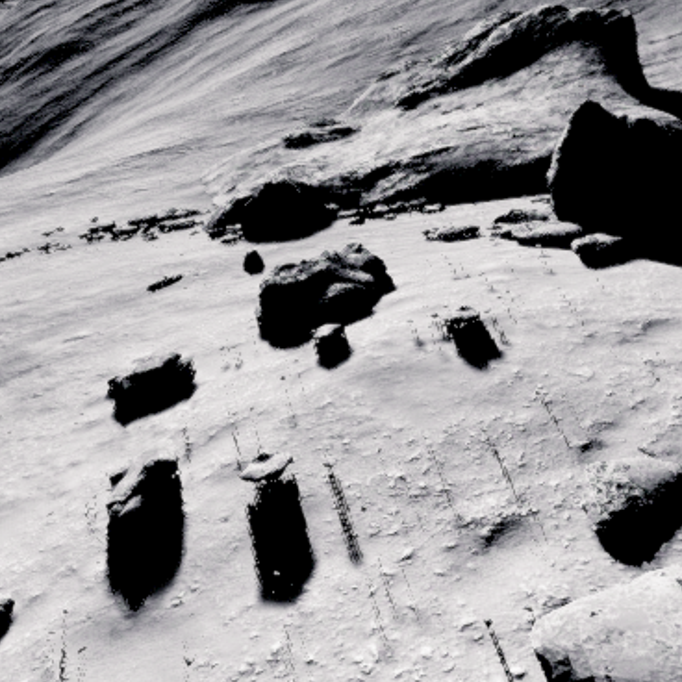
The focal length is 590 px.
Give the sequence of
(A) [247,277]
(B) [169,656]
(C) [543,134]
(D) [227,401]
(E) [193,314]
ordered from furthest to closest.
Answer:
(C) [543,134] → (A) [247,277] → (E) [193,314] → (D) [227,401] → (B) [169,656]

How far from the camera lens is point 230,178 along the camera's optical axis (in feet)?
117

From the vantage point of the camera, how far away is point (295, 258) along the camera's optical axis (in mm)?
16962

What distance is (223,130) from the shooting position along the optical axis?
2077 inches

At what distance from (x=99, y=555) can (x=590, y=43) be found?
3648 cm

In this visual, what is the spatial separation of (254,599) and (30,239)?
32.9m

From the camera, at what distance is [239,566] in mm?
5622

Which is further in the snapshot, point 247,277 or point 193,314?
point 247,277

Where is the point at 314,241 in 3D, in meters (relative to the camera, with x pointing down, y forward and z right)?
(-3.18, 19.44, -0.82)

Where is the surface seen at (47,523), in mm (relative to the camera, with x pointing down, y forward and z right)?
(2301, 7513, -3664)

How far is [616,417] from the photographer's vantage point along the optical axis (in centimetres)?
605

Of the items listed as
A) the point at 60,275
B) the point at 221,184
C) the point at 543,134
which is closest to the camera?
the point at 60,275

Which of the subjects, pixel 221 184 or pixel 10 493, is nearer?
pixel 10 493

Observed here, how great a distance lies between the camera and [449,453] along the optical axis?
6.21 metres

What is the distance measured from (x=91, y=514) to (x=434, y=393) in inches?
174

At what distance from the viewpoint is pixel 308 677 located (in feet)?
13.9

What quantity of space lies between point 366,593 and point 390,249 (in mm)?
11917

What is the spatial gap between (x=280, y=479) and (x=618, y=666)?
3985 mm

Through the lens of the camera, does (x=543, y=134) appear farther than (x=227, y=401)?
Yes

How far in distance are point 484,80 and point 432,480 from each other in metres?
36.1

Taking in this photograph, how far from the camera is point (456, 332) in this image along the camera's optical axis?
8344mm

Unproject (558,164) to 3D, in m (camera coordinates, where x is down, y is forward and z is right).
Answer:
(-3.69, 12.42, 4.59)

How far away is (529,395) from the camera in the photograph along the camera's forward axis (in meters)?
6.68
